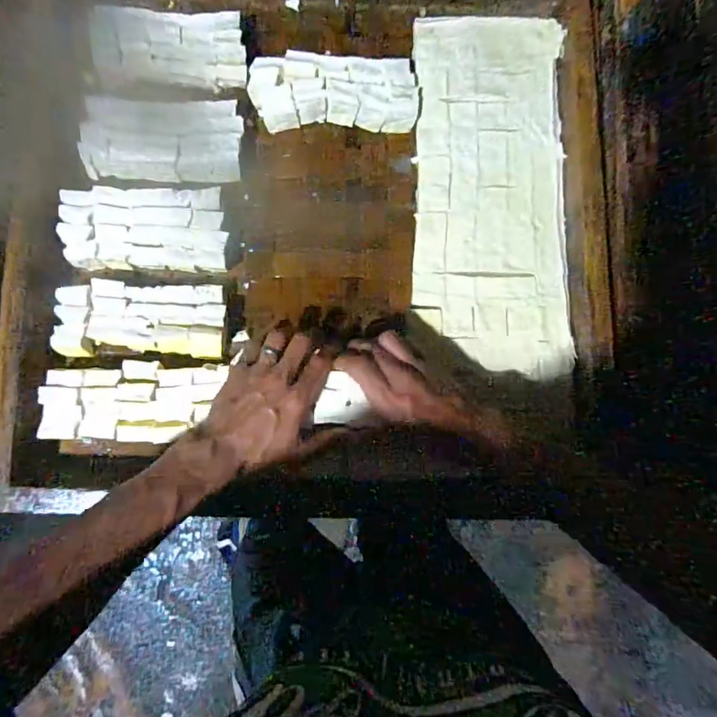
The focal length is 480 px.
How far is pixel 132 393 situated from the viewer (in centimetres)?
47.2

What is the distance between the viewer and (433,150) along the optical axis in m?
0.545

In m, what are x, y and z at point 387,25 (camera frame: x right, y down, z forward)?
(0.035, -0.412, 0.579)

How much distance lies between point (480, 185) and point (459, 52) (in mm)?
164

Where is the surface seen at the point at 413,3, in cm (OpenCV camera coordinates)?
(6.7, -43.4, 57.2)

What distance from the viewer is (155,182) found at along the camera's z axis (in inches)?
20.76

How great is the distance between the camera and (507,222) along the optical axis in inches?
21.41

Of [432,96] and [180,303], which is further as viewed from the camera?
[432,96]

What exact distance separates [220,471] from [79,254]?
0.905 ft

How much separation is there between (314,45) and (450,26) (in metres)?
0.163

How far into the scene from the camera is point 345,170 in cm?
55.7

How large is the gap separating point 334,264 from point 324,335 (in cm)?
8.8

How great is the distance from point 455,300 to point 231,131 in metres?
0.308

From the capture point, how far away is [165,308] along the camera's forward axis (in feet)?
1.615

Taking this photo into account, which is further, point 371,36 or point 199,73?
point 371,36

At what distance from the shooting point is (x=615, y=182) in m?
0.600

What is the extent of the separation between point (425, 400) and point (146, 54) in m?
0.477

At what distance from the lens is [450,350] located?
522 millimetres

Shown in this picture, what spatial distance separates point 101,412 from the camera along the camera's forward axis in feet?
1.548

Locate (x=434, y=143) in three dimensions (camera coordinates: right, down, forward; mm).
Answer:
(85, -246, 546)
